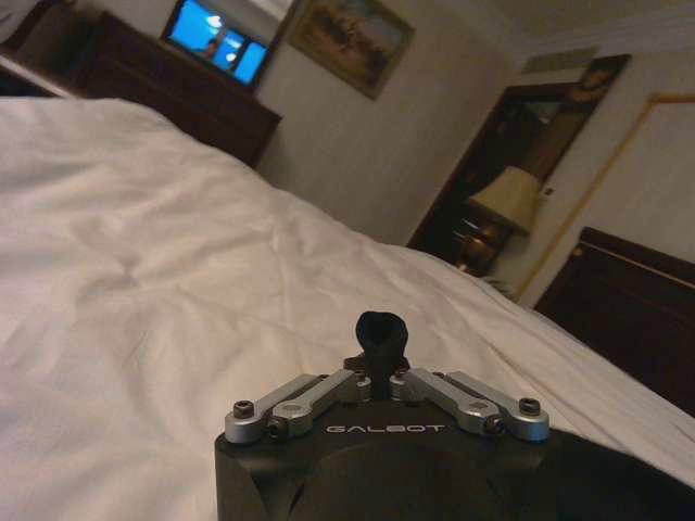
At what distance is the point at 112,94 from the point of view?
2.543 m

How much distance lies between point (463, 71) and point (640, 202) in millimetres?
2002

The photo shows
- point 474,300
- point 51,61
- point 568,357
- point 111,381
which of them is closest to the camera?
point 111,381

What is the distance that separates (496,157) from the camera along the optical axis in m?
3.499

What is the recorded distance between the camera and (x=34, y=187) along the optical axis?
451 millimetres

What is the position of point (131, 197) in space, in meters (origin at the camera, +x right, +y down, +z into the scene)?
(-0.295, -0.095, 0.573)

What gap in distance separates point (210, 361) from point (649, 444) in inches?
29.46

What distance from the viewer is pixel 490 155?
355.4 centimetres

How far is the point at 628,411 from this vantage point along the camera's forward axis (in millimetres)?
803

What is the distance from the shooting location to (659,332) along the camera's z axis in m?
1.734

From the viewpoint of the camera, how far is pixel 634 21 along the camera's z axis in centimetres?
266.0

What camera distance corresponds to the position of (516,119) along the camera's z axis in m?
3.491

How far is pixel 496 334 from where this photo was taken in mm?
1091

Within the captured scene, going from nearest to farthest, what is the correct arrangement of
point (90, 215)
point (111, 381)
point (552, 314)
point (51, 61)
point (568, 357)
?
point (111, 381) < point (90, 215) < point (568, 357) < point (552, 314) < point (51, 61)

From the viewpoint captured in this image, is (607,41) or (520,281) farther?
(607,41)

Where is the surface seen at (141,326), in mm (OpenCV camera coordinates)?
(-161, 45, 327)

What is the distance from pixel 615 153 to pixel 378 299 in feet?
7.221

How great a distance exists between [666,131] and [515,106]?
156.1 centimetres

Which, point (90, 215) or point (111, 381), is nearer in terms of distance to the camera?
point (111, 381)

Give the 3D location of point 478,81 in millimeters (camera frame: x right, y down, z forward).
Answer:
(1068, -1564, 3595)

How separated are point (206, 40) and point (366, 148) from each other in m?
1.403

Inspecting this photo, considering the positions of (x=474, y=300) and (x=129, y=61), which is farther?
(x=129, y=61)

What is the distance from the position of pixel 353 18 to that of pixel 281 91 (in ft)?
2.472
